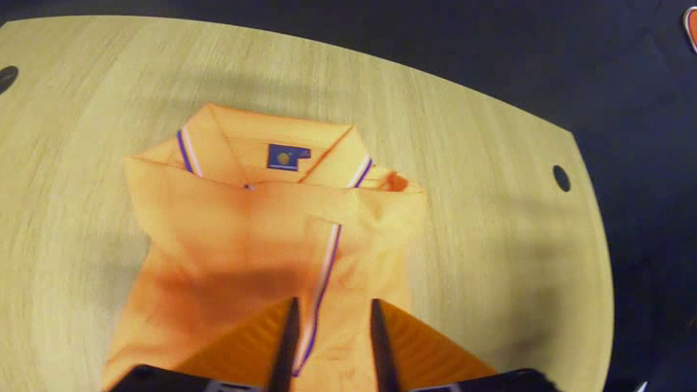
Distance of point (515, 357) from the lens?

28.6 centimeters.

the depth at point (351, 325)?

23.8 centimeters.

Point (310, 328) vs point (400, 110): is the first one farther from the camera? (Y/N)

N.

How far from the camera would you say point (452, 159) is?

36.2 centimeters.

